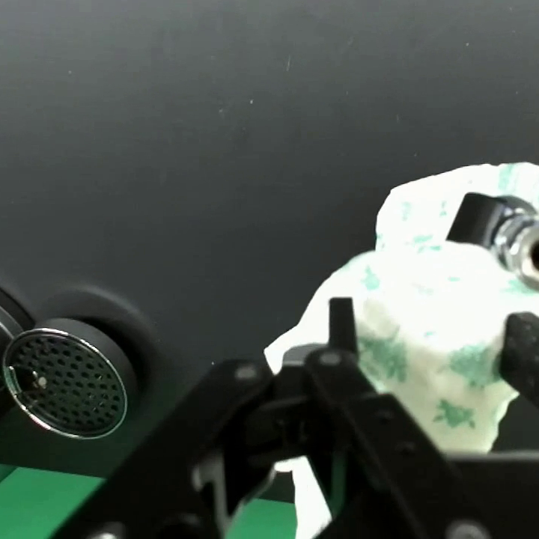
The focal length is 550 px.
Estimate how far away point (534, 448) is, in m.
0.371
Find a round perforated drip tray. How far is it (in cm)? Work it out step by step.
Pixel: (69, 375)
Edge pixels: (24, 332), (118, 426)
Apparent span = √((118 - 24)² + (426 - 332)²) = 133 px
True span ≈ 8.8 cm
Depth = focal length · true span / apparent span = 550 · 8.8 / 133 = 36.4 cm
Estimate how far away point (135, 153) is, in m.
0.327
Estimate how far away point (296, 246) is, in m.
0.336
